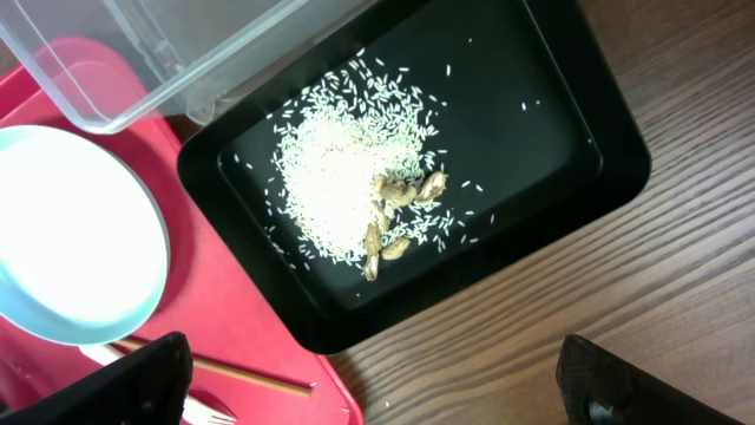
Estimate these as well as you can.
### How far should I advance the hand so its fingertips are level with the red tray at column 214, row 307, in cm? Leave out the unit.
19.4

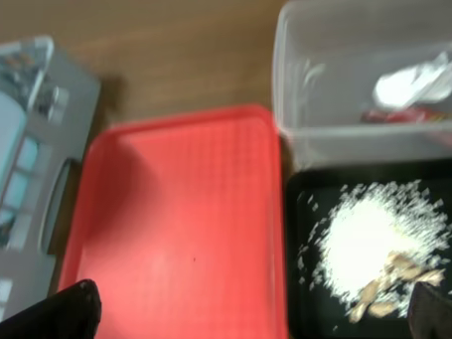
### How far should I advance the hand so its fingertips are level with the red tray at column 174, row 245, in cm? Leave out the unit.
26.9

